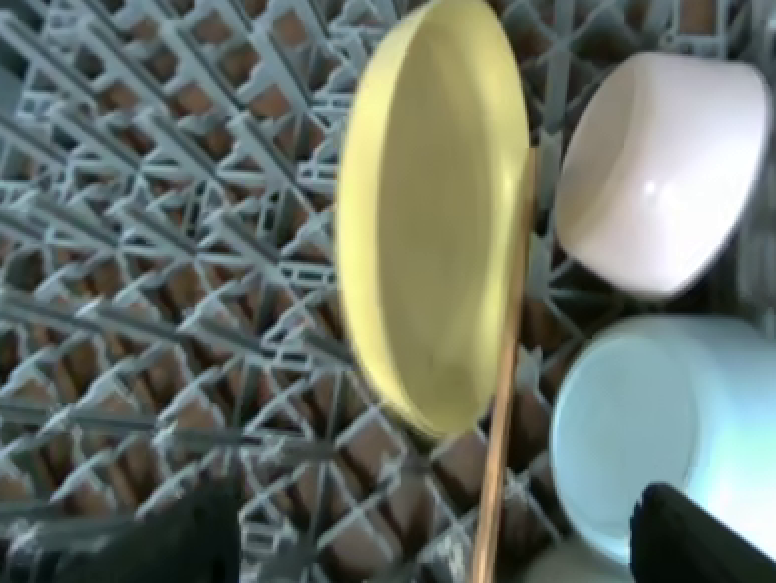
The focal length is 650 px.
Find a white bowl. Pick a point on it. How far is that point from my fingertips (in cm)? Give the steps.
Where the fingertips would meet: pixel (430, 514), depth ≈ 9.5 cm
White bowl: pixel (661, 164), depth ≈ 25.9 cm
Forward = object depth − fingertip depth = 25.9 − 9.5 = 16.4 cm
Right of the fingertips ≈ 9.1 cm
Down from the fingertips ≈ -8.2 cm
Total distance = √(forward² + right² + down²) = √(16.4² + 9.1² + (-8.2)²) = 20.5 cm
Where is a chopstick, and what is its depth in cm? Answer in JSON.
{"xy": [501, 416], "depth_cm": 31.5}
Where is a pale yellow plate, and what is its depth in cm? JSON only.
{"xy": [435, 136], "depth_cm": 28.5}
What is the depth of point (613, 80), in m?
0.304
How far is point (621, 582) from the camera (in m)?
0.257
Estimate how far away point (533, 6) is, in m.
0.412
